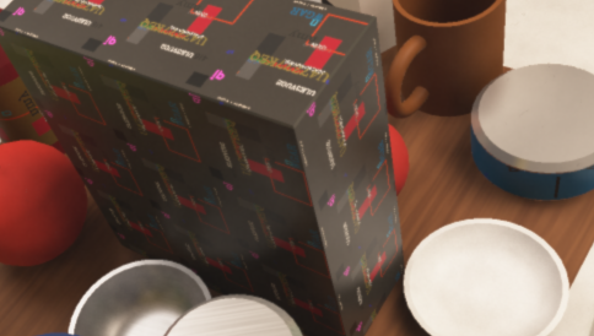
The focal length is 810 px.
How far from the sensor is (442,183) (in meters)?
0.515

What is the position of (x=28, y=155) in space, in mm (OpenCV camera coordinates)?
(-165, -8, 489)

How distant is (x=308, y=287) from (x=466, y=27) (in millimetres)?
187

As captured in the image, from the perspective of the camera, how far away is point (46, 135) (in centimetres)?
56.4

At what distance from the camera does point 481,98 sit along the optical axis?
506 mm

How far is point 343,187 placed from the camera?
0.360 meters

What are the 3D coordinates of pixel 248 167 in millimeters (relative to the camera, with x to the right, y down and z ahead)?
(-21, 0, 344)

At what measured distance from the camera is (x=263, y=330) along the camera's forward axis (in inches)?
13.09

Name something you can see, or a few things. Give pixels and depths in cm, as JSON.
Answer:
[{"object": "bowl", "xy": [486, 286], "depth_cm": 46.2}, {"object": "box", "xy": [221, 129], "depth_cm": 33.1}]

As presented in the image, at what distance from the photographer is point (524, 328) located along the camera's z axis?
44.1 centimetres

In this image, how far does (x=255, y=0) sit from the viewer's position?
1.147 feet

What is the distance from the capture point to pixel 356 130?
35.2cm

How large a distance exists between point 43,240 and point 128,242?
0.178 feet
